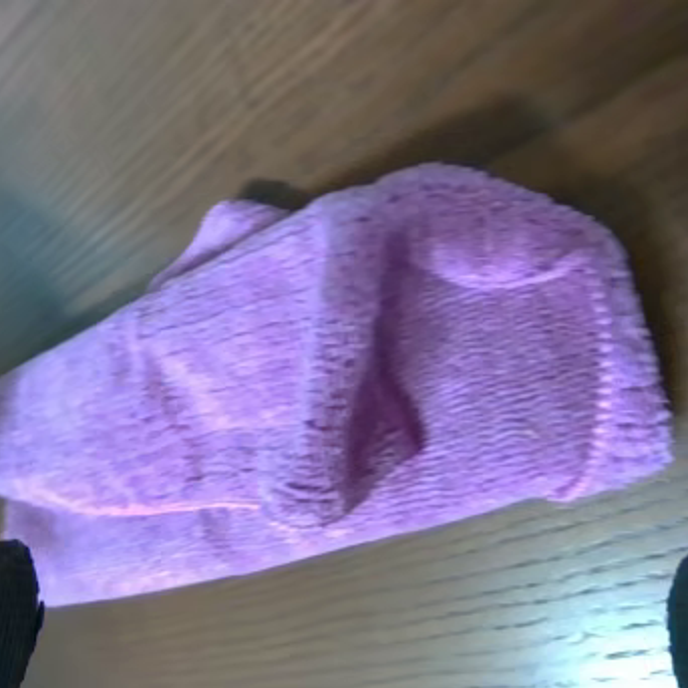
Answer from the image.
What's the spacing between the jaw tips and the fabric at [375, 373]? Approximately 0.076 meters.
